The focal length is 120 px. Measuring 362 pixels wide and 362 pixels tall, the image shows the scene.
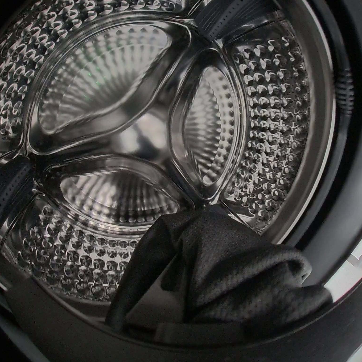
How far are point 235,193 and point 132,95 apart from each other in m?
0.327

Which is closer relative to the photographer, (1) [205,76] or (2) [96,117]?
(2) [96,117]

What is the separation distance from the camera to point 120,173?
237mm

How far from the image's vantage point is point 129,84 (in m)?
0.168

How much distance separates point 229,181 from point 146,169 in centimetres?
23.1

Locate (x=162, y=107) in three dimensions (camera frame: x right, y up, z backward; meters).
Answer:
(-0.035, 0.128, -0.195)

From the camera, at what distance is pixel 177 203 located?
1.061ft

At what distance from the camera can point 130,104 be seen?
177 mm

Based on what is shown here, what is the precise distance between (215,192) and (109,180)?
10.89 inches

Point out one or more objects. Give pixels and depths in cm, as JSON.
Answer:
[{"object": "steel drum", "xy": [113, 94], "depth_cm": 16.7}]

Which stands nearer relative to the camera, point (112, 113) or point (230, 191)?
point (112, 113)

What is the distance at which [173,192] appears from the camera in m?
0.296

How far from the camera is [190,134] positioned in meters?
0.244

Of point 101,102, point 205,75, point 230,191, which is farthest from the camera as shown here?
point 230,191

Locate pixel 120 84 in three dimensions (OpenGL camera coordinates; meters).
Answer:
(-0.107, 0.160, -0.165)

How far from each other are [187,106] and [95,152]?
0.190m

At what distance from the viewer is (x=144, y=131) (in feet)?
0.673

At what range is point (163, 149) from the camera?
234 mm
